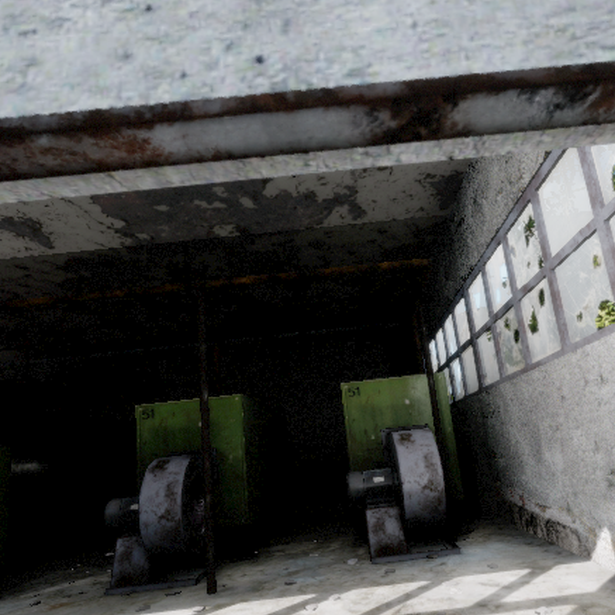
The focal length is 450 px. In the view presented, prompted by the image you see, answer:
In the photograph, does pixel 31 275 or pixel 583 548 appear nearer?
pixel 583 548

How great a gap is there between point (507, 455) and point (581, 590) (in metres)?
3.78

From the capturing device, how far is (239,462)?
27.3 ft

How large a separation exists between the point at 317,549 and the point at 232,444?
8.20 ft

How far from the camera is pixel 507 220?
7250 millimetres

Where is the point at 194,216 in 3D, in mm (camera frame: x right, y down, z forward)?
(-2312, -1869, 10128)

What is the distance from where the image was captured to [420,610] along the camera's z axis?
429cm

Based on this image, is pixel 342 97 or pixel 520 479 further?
pixel 520 479

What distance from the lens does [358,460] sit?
810 centimetres

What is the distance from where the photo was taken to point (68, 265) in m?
12.0

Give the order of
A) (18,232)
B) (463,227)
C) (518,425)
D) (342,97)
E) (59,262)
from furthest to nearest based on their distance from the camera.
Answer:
(59,262)
(18,232)
(463,227)
(518,425)
(342,97)

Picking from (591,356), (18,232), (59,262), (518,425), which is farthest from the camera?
(59,262)

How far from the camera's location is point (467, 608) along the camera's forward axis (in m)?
4.14

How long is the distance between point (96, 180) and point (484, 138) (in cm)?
70

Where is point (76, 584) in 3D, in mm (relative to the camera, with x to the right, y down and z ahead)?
(-3865, 4728, 7618)

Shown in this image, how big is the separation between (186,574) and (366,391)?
4.38m

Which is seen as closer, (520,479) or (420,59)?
(420,59)

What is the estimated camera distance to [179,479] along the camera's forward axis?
7.02 meters

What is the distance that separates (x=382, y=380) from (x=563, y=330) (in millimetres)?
3687

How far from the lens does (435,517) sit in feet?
21.4

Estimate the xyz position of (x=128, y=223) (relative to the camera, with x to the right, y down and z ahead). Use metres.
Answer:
(-3.71, -1.71, 10.25)

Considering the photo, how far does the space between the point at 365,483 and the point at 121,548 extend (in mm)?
3988

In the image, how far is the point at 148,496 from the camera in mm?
6903
